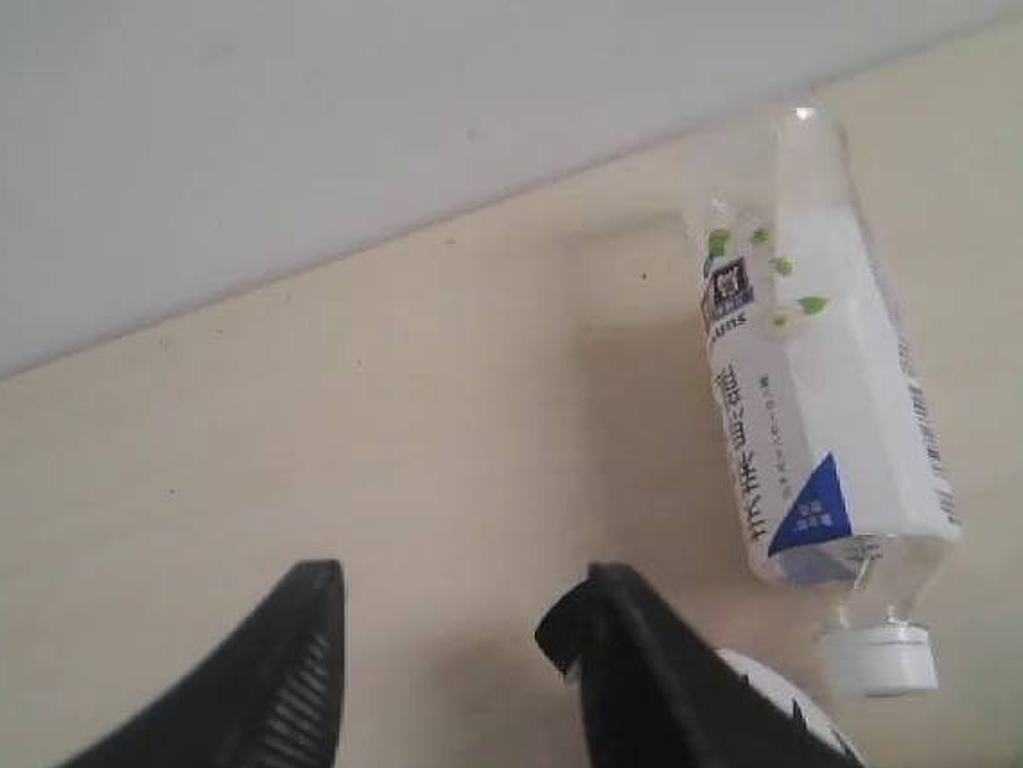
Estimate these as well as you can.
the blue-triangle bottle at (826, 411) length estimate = 19.0 cm
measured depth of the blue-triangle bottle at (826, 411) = 27.2 cm
